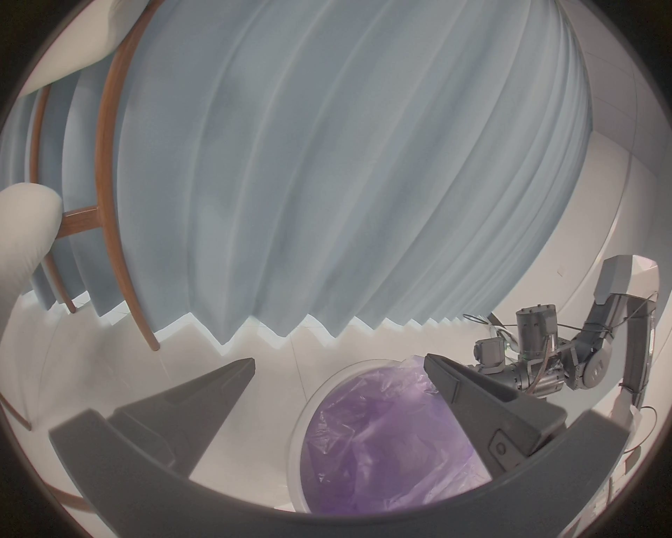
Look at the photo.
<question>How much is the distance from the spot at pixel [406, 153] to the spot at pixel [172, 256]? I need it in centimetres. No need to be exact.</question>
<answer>That's roughly 60 cm.</answer>
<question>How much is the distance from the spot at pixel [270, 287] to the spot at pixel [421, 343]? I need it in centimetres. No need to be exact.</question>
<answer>That's roughly 84 cm.</answer>
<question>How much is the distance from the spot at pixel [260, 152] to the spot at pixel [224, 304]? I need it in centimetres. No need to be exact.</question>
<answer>That's roughly 30 cm.</answer>
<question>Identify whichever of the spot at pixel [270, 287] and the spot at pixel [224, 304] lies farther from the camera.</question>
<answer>the spot at pixel [270, 287]</answer>
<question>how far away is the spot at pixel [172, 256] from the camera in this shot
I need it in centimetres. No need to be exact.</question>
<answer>The depth is 32 cm.</answer>
